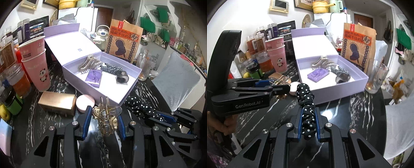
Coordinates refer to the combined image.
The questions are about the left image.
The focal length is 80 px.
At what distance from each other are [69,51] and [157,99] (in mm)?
410

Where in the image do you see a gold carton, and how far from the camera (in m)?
(57,102), 0.166 m

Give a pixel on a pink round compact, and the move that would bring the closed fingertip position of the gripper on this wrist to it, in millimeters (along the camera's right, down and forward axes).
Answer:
[85, 103], offset (-45, 6, 67)

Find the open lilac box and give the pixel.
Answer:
(98, 90)

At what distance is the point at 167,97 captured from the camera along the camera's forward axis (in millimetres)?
594

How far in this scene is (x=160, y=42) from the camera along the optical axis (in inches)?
63.11

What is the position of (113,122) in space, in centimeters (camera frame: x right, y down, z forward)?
(1.5, 5.1, 10.8)

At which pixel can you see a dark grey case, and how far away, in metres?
(122, 77), 0.284 metres

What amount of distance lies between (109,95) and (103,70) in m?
0.139

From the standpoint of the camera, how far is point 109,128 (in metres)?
0.106

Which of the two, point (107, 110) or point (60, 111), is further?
point (60, 111)

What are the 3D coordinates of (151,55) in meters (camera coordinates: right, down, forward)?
(1.361, -0.889, 1.802)

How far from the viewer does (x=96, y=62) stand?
34.9cm

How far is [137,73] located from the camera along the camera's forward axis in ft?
1.056

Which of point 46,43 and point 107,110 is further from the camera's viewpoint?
point 46,43

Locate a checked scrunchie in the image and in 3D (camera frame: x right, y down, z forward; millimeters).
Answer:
[111, 68], at (37, -87, 346)

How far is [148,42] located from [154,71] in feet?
3.257

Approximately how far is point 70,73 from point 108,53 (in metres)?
0.234

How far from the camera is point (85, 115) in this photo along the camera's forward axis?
93 millimetres

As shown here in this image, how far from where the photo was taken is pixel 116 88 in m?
0.280

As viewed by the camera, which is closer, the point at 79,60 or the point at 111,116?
the point at 111,116

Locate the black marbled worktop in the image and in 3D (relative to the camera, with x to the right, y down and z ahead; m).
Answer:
[50, 119], at (-0.142, 0.086, 0.166)

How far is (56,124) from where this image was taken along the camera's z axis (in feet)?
0.528
